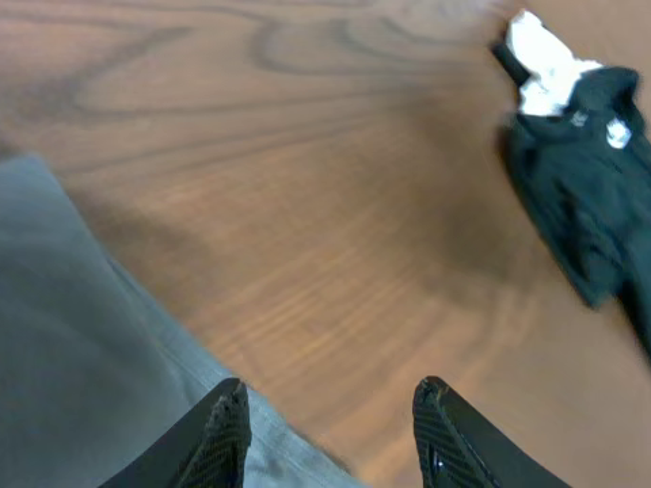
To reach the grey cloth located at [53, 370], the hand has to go left.
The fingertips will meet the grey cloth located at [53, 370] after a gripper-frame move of 10.3 cm to the left, 4.1 cm down and 5.4 cm forward.
